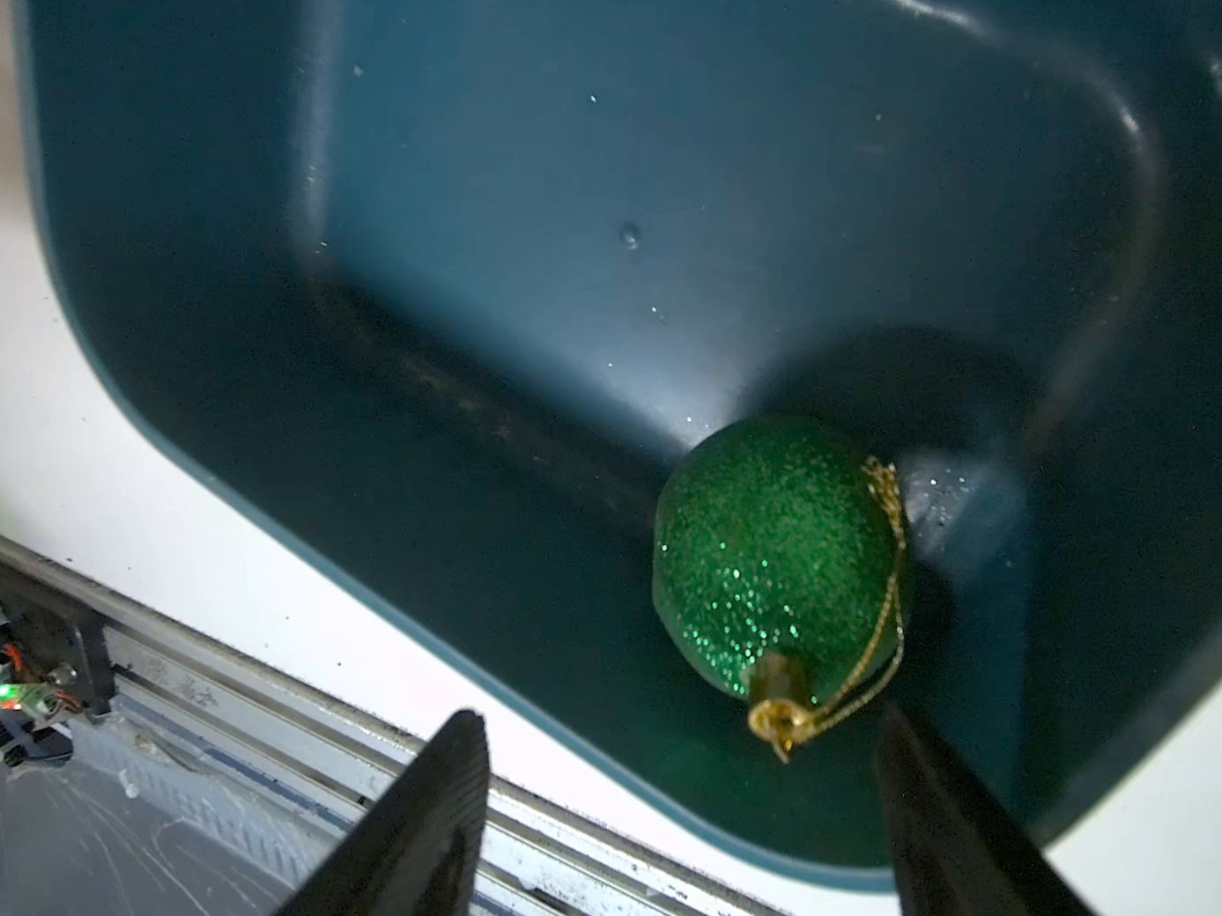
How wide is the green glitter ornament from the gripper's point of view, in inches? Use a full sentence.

To grasp the green glitter ornament, the gripper must open about 2.4 inches.

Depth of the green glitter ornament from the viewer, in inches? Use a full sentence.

In this image, the depth of the green glitter ornament is roughly 4.7 inches.

